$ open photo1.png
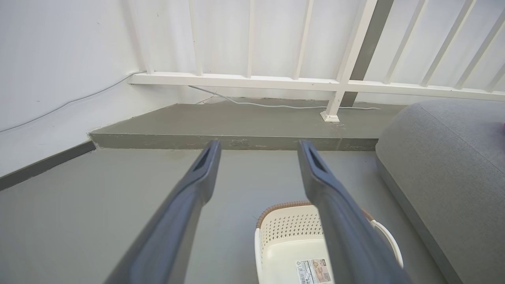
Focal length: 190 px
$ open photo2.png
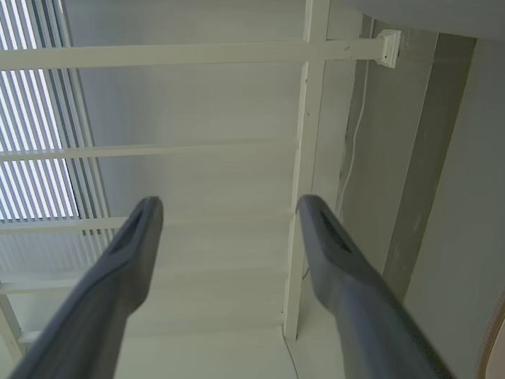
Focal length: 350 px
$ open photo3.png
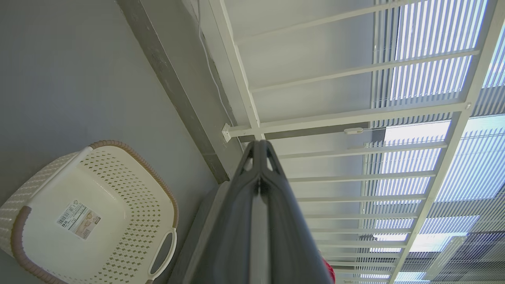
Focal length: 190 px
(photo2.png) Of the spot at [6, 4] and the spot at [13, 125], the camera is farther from the spot at [13, 125].
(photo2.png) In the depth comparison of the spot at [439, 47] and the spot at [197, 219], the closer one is the spot at [439, 47].
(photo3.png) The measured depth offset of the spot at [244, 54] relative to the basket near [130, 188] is 48 centimetres.
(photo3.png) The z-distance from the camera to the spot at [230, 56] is 71 centimetres.
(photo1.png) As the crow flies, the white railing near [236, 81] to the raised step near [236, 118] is 18 centimetres.
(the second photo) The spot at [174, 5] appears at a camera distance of 83 centimetres.
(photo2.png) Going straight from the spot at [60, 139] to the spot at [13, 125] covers 13 centimetres.
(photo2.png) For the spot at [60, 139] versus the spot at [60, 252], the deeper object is the spot at [60, 252].
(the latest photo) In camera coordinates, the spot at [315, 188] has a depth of 120 centimetres.
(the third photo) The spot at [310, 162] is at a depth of 110 centimetres.
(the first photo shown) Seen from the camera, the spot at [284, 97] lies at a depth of 107 centimetres.
